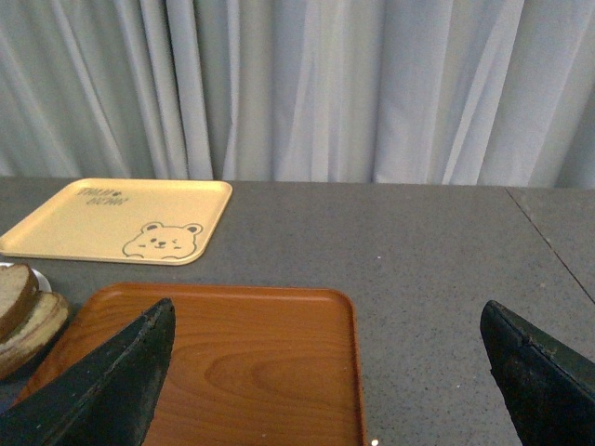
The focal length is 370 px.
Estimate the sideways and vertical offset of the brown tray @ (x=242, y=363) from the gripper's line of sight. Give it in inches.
Left 2.5 inches and down 9.0 inches.
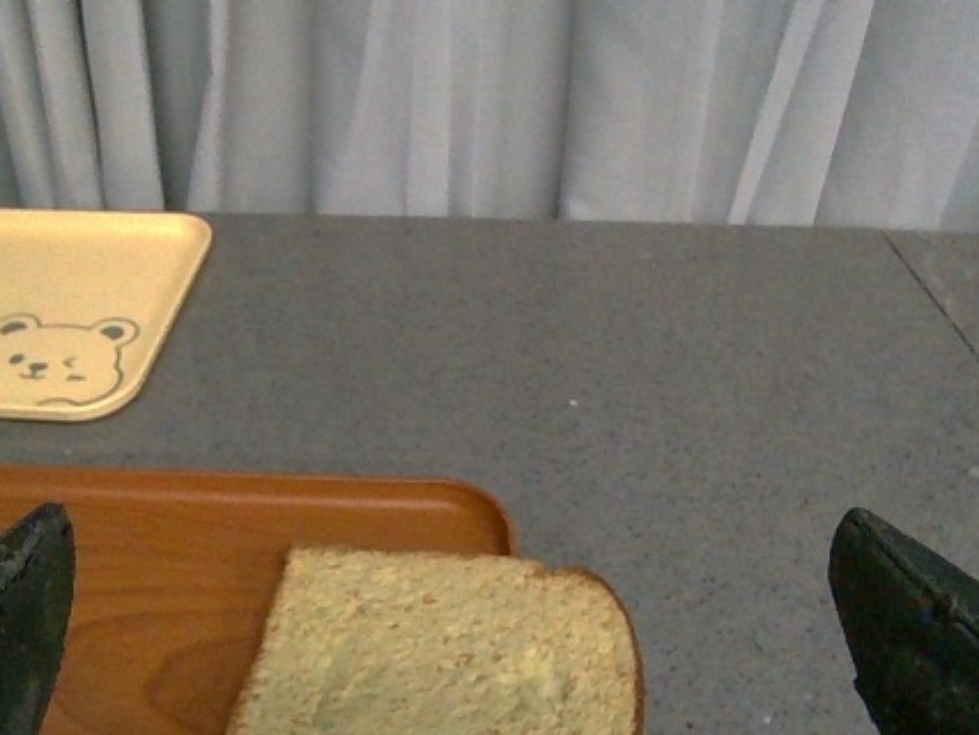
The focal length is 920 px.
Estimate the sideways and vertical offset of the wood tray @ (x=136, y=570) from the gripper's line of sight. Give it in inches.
Left 4.6 inches and down 9.0 inches.
